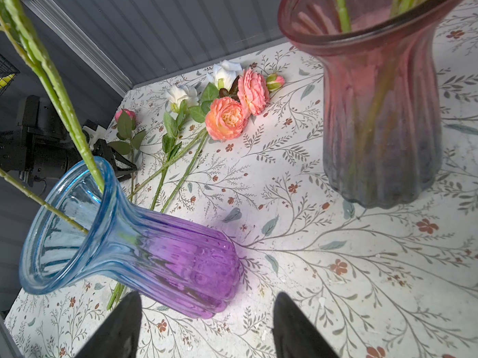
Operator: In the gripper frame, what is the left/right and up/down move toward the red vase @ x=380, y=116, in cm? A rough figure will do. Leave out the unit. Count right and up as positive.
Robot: [13, 5]
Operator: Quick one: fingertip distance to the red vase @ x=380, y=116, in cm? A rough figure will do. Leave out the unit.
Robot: 17
